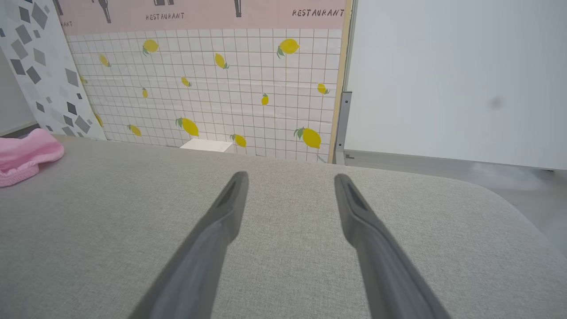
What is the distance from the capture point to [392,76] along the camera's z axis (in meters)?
0.880

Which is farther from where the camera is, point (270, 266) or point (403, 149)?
point (403, 149)

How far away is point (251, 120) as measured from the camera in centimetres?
96.4

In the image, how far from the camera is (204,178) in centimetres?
39.1

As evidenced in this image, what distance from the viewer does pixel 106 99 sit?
1.086m

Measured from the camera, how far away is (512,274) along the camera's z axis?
0.239 m

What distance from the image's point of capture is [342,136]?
1.005 m

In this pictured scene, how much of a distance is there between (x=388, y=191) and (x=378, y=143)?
2.384 feet

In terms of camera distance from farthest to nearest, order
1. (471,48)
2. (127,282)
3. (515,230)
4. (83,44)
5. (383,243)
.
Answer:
(83,44) > (471,48) > (515,230) > (127,282) > (383,243)

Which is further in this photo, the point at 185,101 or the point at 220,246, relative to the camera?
the point at 185,101

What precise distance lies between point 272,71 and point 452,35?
0.664m

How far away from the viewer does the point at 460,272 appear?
23.9cm

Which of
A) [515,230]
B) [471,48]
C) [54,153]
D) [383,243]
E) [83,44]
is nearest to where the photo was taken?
[383,243]

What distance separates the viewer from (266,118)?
0.943 meters

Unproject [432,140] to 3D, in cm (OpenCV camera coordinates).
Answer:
(65.9, -7.9, 97.1)

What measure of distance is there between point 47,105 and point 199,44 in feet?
3.633

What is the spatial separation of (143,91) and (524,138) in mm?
1679

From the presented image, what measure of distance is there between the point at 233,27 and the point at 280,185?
701 mm

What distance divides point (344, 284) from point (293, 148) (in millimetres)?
776

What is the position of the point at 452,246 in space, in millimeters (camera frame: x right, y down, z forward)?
(210, 110, 270)

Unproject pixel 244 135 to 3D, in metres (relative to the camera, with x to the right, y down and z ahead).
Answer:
(-0.181, -0.103, 1.008)

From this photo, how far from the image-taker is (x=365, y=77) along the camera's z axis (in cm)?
90.5

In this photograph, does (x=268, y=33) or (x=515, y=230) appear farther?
(x=268, y=33)
